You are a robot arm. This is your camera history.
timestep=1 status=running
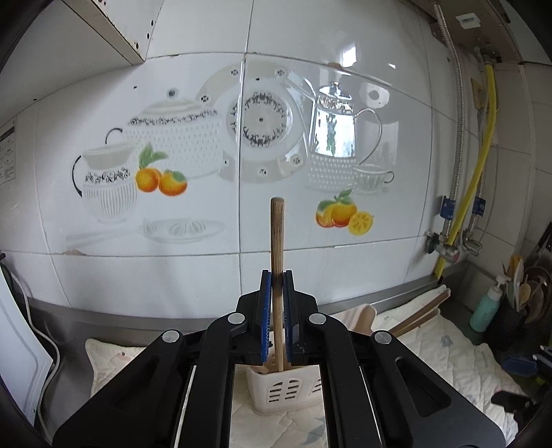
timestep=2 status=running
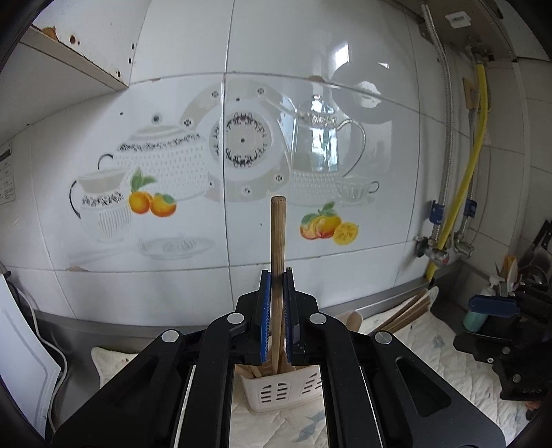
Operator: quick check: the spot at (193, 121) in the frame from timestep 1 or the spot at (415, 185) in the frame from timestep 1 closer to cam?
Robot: the spot at (193, 121) in the frame from timestep 1
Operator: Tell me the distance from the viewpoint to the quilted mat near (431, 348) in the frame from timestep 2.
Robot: 32.5 centimeters
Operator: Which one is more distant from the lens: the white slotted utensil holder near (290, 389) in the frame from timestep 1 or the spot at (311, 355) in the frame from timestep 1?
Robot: the white slotted utensil holder near (290, 389) in the frame from timestep 1
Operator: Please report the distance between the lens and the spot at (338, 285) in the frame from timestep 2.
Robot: 34.8 centimeters
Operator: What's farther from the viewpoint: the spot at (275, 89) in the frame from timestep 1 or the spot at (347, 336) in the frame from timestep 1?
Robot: the spot at (275, 89) in the frame from timestep 1
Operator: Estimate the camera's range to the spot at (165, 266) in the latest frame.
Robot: 25.7 centimeters
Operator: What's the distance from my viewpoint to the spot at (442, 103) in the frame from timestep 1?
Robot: 27.4 centimeters
